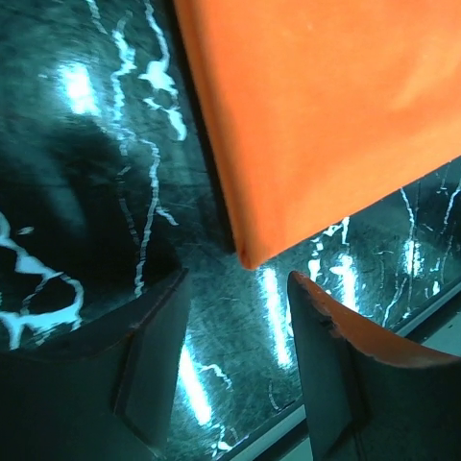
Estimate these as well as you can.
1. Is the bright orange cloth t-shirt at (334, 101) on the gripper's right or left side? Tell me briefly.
Right, as far as I can tell.
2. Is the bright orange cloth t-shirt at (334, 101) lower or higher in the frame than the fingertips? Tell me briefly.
In the frame, the bright orange cloth t-shirt at (334, 101) appears higher than the fingertips.
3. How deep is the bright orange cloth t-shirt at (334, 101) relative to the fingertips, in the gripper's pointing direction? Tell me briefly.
5.3 centimeters from the fingertips.
